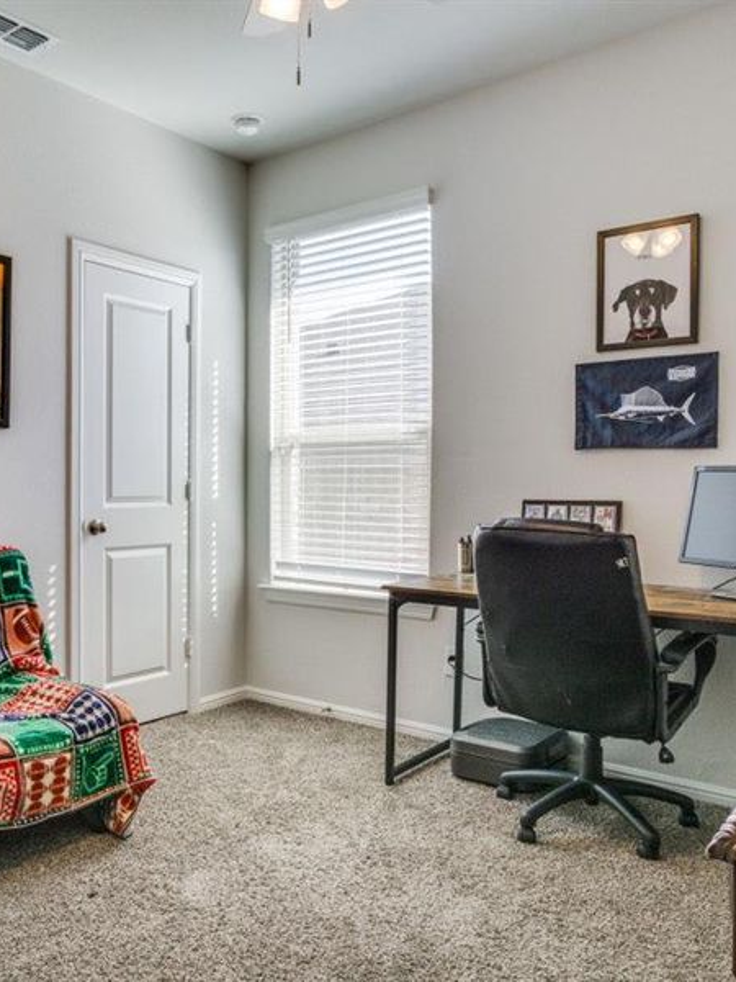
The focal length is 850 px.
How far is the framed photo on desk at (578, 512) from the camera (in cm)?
336.7
